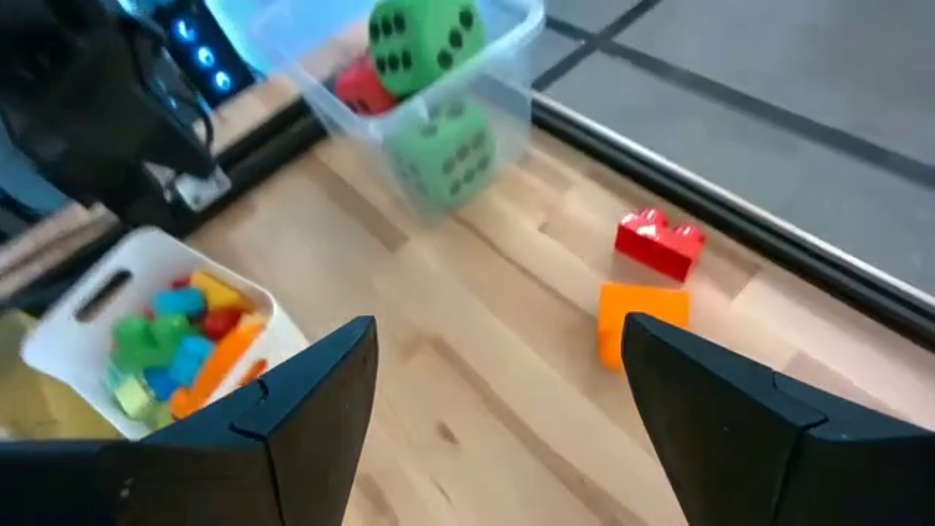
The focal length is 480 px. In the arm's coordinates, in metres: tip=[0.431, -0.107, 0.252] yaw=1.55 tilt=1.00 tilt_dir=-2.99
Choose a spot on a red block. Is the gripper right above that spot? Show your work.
Red block: pixel (663, 247)
Spot straight below the gripper: (583, 507)
Gap right in the image: about 0.089 m
Gap up in the image: about 0.176 m
Image right, in the arm's axes = (cos(yaw), sin(yaw)) = (cos(1.55), sin(1.55)) = (0.021, 1.000)
Image up, in the arm's axes = (-sin(yaw), cos(yaw)) = (-1.000, 0.021)
Move = gap right * image right + gap up * image up = 0.089 * (0.021, 1.000) + 0.176 * (-1.000, 0.021) = (-0.174, 0.093) m
New position = tip + move = (0.431, -0.107) + (-0.174, 0.093) = (0.257, -0.014) m
Distance to move = sqrt((-0.174)^2 + 0.093^2) = 0.197 m
Lined up (within 0.02 m)? 0.197 >= 0.02, so no
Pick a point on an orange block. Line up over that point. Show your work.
Orange block: pixel (209, 382)
Spot straight below the gripper: (583, 507)
Gap right in the image: about -0.247 m
Gap up in the image: about 0.079 m
Image right, in the arm's axes = (cos(yaw), sin(yaw)) = (cos(1.55), sin(1.55)) = (0.021, 1.000)
Image up, in the arm's axes = (-sin(yaw), cos(yaw)) = (-1.000, 0.021)
Move = gap right * image right + gap up * image up = -0.247 * (0.021, 1.000) + 0.079 * (-1.000, 0.021) = (-0.084, -0.245) m
New position = tip + move = (0.431, -0.107) + (-0.084, -0.245) = (0.347, -0.352) m
Distance to move = sqrt((-0.084)^2 + (-0.245)^2) = 0.259 m
Lined up to begin with (within 0.02 m)? 0.259 >= 0.02, so no
